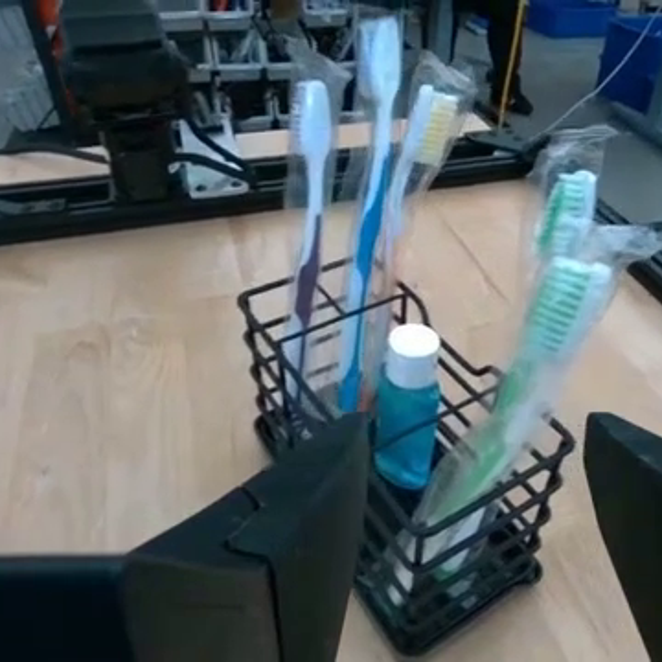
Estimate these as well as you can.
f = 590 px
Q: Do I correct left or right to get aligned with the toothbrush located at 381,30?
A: left
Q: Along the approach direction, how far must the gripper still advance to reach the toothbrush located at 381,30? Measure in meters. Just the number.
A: 0.16
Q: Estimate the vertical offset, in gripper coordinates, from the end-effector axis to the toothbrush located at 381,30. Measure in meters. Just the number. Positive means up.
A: 0.09
